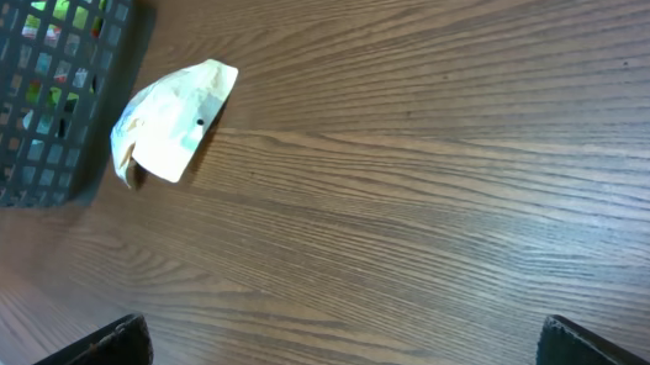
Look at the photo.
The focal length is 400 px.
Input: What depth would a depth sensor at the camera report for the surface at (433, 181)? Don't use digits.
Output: twelve inches
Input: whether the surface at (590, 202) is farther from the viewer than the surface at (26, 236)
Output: no
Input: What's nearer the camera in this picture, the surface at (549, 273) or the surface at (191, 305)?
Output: the surface at (549, 273)
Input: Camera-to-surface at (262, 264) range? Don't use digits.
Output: sixteen inches
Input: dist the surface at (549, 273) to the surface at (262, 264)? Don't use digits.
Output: ten inches
